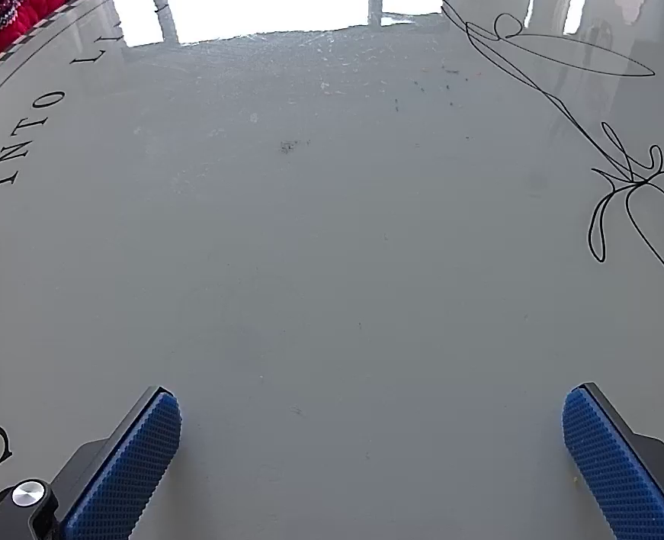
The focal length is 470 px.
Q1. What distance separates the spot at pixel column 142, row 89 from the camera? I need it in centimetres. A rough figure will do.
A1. 22 centimetres or so.

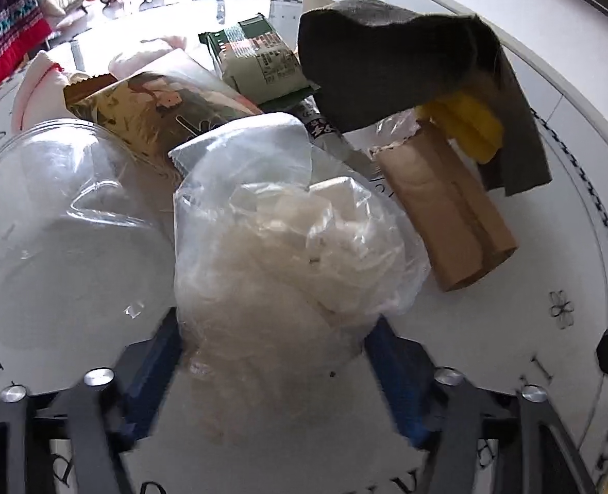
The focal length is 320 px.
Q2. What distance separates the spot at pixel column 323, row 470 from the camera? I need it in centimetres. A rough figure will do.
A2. 11 centimetres or so.

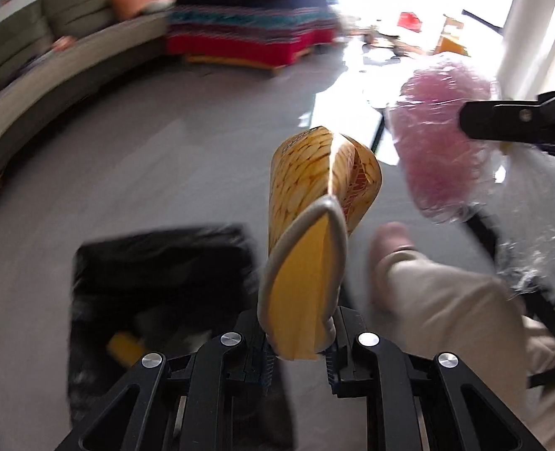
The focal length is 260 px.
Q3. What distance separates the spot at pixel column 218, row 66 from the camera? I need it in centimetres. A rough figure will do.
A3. 144 centimetres or so.

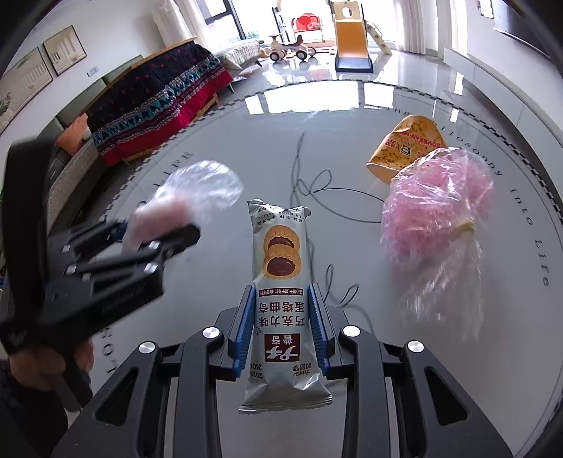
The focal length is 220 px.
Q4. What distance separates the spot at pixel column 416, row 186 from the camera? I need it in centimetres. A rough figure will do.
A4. 12 centimetres or so.

